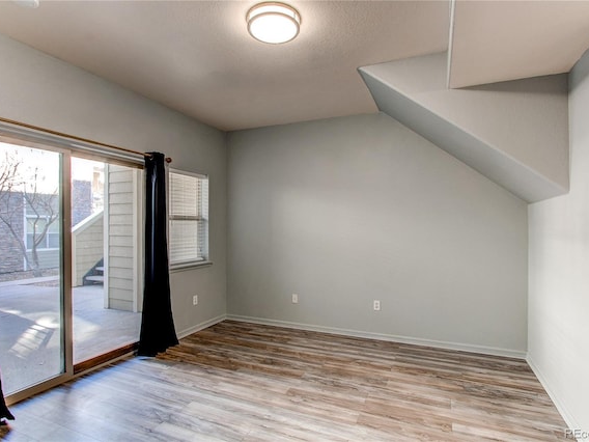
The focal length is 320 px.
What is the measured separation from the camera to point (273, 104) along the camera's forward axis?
3.51m

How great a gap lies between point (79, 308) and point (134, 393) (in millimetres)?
956

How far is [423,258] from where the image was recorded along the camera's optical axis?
354 cm

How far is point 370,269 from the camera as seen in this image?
3.77m

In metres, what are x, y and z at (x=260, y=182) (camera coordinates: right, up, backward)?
(-0.46, 0.53, -4.38)

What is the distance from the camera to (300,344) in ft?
11.7

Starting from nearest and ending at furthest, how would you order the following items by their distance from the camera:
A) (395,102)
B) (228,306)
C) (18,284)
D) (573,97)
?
(573,97), (18,284), (395,102), (228,306)

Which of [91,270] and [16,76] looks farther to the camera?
[91,270]

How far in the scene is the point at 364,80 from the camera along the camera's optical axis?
9.47ft

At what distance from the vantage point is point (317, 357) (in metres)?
3.22

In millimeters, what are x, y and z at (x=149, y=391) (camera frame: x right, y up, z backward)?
(-1151, -1358, -2577)

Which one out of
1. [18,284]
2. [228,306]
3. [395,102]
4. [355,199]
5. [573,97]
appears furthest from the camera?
[228,306]

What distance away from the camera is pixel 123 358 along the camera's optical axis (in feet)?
10.5

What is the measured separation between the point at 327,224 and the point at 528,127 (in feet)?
7.46

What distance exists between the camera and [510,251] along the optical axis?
320 centimetres

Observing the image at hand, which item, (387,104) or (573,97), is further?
(387,104)

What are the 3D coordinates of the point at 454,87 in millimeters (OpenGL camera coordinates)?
(1226, 1020, -2433)

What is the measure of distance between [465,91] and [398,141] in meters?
1.22

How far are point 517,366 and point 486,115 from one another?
2.32 meters

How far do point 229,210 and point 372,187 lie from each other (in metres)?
2.04

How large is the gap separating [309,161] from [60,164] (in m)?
2.57

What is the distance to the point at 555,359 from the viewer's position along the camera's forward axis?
2.37 m

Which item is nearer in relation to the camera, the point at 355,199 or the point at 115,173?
the point at 115,173
